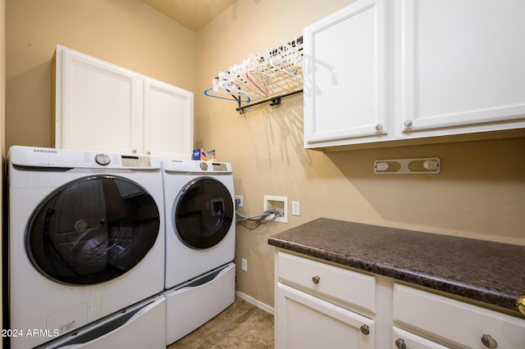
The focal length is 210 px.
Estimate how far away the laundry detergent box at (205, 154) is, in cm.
204.3
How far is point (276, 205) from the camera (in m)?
1.871
